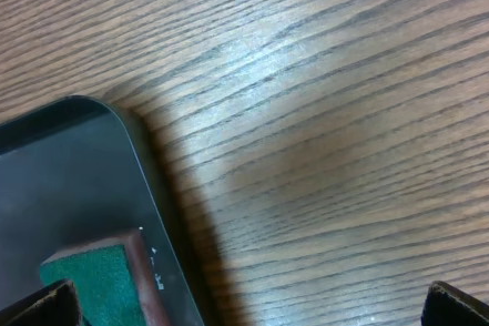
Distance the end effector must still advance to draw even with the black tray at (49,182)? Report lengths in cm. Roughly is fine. Roughly 13 centimetres.
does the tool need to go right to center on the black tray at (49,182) no
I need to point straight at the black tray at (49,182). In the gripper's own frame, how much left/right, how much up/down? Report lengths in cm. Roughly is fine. Left 13 centimetres / down 3 centimetres.
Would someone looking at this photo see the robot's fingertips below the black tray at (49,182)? Yes.
